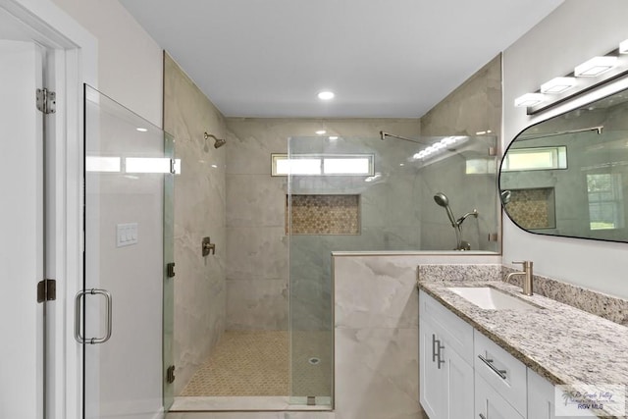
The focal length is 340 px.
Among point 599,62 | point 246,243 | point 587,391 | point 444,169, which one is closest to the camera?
point 587,391

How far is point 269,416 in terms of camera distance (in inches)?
87.4

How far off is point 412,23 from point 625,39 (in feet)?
3.06

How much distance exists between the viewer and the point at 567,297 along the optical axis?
1.66 meters

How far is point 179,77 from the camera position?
249 cm

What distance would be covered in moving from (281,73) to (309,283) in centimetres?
156

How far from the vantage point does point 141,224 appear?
1.89 meters

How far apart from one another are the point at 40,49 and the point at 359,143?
1.71 m

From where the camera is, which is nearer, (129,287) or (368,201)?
(129,287)

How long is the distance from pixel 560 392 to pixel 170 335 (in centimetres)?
214

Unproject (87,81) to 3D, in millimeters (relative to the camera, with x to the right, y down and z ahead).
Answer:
(-974, -549, 1473)

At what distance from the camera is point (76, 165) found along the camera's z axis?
1420 mm

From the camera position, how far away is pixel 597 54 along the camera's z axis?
1.54 m

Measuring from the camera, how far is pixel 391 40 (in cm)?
207

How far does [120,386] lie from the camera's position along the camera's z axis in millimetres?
1679

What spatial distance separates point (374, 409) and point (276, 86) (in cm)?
251

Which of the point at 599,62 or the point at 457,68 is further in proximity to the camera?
the point at 457,68

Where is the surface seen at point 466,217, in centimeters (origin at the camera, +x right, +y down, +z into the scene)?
(108, 6, 241)

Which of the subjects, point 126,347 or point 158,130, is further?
point 158,130

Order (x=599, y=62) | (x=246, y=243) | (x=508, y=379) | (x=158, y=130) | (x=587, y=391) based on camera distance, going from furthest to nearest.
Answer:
(x=246, y=243), (x=158, y=130), (x=599, y=62), (x=508, y=379), (x=587, y=391)

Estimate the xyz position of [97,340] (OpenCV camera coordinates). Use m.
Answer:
(-0.88, 0.53, 1.39)

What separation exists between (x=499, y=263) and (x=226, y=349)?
8.28 ft

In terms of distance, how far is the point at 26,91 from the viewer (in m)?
1.31
